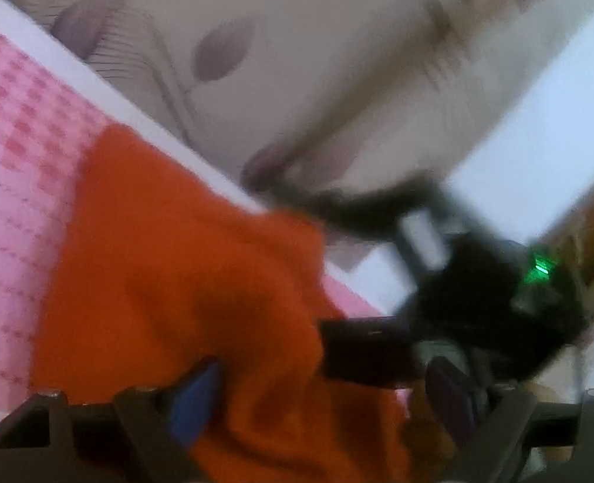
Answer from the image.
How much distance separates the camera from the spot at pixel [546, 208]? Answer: 0.842 m
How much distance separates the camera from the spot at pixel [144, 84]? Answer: 0.441 m
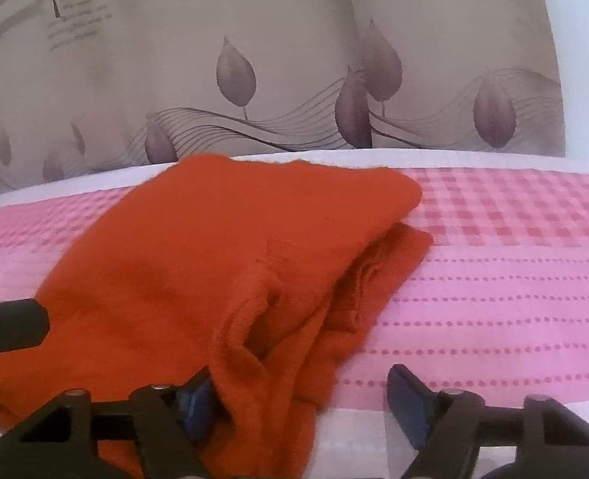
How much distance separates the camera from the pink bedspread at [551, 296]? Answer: 0.186 m
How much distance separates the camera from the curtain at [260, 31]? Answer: 0.454 m
